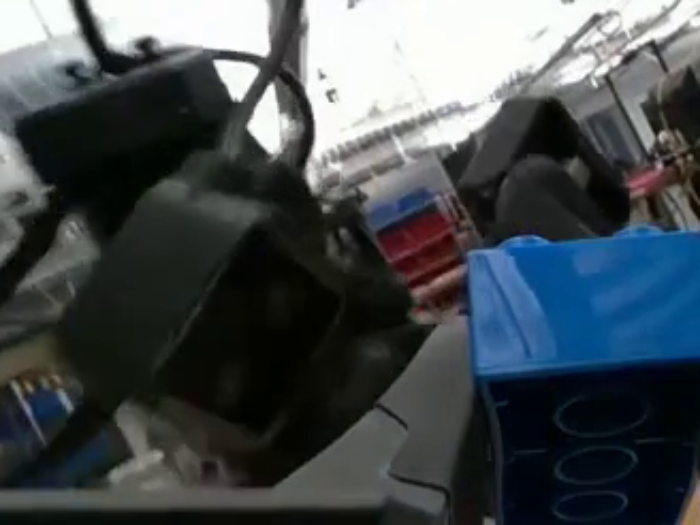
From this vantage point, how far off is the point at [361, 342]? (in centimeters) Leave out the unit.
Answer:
18.1
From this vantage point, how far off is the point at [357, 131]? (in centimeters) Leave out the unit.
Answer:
519.0
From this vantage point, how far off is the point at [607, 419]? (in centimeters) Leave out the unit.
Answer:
8.1
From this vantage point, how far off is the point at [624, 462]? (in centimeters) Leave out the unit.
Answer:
8.8
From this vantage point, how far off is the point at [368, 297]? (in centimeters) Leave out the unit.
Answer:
18.0
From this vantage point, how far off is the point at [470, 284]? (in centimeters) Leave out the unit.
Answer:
8.2
